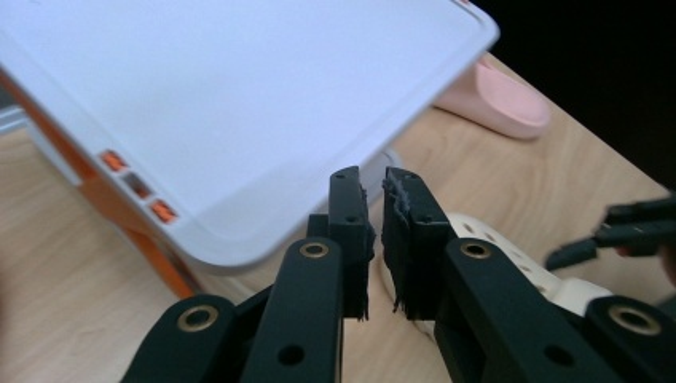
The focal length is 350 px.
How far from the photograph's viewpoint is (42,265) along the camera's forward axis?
24.8cm

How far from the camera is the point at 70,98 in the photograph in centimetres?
12.9

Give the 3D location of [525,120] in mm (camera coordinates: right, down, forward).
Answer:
(235, -89, 432)

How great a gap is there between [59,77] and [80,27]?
2.9 cm

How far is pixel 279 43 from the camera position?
0.173m

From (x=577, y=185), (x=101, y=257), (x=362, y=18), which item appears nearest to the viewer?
(x=362, y=18)

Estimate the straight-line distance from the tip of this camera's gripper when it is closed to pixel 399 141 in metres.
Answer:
0.298

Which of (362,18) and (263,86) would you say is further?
(362,18)

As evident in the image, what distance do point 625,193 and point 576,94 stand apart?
27.9 centimetres

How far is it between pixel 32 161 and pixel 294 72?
26.1 cm

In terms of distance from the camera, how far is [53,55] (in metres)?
0.138

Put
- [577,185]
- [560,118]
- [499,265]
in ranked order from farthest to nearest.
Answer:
[560,118], [577,185], [499,265]

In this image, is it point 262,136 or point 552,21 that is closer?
point 262,136

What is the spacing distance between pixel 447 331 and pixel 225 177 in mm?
93

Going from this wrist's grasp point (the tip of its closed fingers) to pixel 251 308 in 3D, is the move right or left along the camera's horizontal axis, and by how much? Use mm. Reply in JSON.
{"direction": "left", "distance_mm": 27}

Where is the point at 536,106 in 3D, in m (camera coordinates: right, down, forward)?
(0.259, -0.112, 0.450)

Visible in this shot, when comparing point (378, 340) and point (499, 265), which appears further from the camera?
point (378, 340)

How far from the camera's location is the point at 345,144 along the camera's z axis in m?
0.152

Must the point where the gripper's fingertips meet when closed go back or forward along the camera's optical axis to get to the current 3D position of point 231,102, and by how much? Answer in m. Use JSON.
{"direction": "forward", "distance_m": 0.037}

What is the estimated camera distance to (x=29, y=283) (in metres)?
0.241

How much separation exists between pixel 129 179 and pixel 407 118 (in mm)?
121

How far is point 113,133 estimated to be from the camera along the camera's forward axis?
128mm

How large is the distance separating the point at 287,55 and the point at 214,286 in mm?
153

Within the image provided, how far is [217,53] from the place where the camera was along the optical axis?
160mm

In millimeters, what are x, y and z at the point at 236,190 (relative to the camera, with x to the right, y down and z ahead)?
(-38, 0, 128)

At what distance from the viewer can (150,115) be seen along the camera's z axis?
135 mm

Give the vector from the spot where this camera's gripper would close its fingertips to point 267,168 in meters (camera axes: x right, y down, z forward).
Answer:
(-0.038, -0.011, 0.025)
